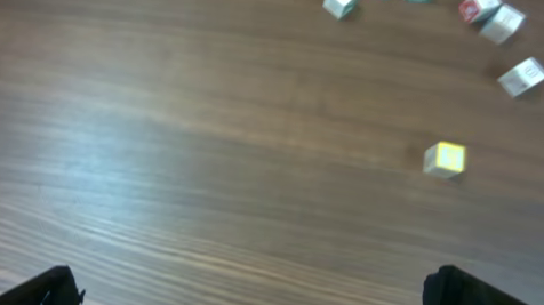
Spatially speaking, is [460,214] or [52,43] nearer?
[460,214]

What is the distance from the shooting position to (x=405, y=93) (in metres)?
0.467

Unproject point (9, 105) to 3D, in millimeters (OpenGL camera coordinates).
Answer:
(-314, 56, -430)

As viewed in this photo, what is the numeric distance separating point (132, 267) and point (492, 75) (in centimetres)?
49.3

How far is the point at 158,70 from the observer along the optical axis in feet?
1.499

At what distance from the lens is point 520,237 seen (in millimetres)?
420

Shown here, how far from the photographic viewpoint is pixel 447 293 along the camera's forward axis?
92 mm

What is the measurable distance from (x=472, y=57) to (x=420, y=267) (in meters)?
0.282

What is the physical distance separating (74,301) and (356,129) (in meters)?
0.391

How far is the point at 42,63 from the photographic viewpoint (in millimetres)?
450

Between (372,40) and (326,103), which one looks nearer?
(326,103)

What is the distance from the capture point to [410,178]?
0.433 m

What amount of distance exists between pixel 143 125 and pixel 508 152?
436 millimetres

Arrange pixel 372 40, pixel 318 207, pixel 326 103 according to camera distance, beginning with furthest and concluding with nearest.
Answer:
1. pixel 372 40
2. pixel 326 103
3. pixel 318 207

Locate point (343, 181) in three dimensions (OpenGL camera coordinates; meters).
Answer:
(0.081, -0.033, -0.427)

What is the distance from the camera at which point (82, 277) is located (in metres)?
0.378

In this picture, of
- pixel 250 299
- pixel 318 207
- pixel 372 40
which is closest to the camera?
pixel 250 299

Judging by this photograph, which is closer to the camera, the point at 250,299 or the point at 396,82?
the point at 250,299

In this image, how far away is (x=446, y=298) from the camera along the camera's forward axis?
0.303 ft

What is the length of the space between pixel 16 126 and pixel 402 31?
19.52 inches

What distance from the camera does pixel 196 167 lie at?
42.1 centimetres

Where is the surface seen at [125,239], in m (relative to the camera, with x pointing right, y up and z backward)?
(-0.158, -0.094, -0.392)

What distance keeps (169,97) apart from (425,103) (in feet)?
1.032
